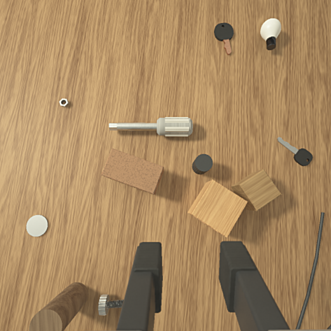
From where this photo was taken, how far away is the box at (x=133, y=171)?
approx. 0.241 m

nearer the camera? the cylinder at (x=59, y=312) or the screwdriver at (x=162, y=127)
the cylinder

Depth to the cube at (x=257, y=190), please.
approx. 0.236 m

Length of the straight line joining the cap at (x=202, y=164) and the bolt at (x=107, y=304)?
approx. 0.182 m

